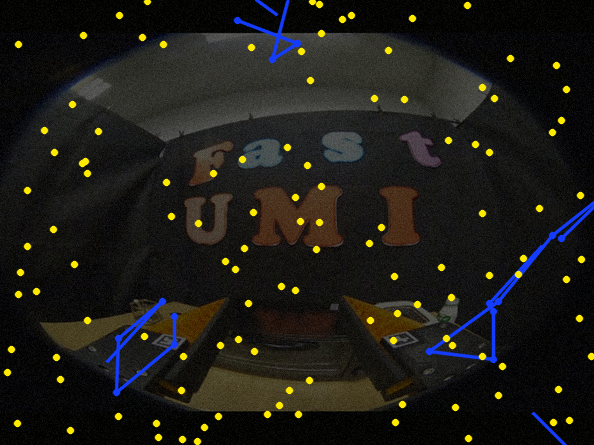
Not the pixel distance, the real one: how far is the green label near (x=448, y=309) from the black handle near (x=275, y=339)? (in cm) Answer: 44.2
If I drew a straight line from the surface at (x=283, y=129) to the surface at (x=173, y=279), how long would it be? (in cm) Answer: 106.3
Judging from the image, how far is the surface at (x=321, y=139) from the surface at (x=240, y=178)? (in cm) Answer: 44.0
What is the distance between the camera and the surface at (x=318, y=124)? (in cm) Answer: 89.9
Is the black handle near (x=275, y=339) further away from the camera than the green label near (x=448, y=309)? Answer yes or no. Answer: No.
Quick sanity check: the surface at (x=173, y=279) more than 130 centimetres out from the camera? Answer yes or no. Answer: No.
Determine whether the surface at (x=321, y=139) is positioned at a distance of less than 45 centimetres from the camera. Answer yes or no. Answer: No.
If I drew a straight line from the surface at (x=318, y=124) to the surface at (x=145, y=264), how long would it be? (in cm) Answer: 123.7
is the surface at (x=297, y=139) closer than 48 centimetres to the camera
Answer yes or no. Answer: No.
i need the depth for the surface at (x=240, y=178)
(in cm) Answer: 91.1
